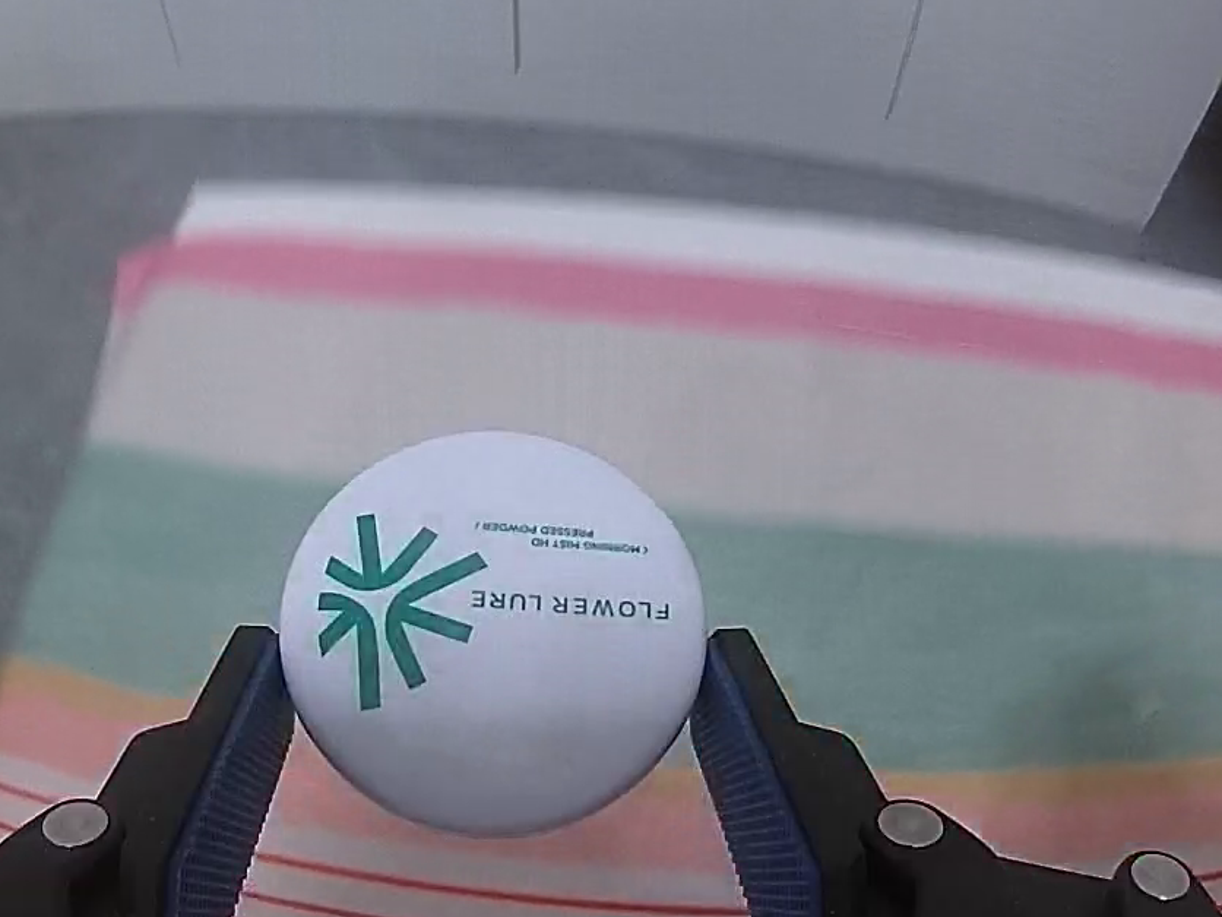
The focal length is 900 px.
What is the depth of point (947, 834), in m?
0.069
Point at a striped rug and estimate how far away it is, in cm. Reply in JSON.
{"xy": [638, 388], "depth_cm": 32.3}
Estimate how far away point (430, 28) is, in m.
1.024
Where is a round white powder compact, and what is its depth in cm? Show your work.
Position in the image: (491, 629)
Opposite edges: (345, 486), (640, 781)
Span in the image = sqrt((640 - 345)^2 + (781 - 486)^2) = 417 px
Real span: about 5.5 cm
Depth = focal length * real span / span in the image = 900 * 5.5 / 417 = 11.9 cm
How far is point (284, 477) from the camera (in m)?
0.306
